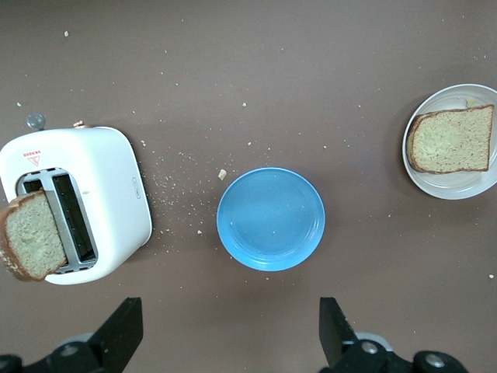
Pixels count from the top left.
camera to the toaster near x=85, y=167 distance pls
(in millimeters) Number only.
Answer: 402
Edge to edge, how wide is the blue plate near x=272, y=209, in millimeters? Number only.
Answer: 197
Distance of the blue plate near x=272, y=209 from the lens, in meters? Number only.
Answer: 0.562
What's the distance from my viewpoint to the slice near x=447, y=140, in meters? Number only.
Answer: 0.514
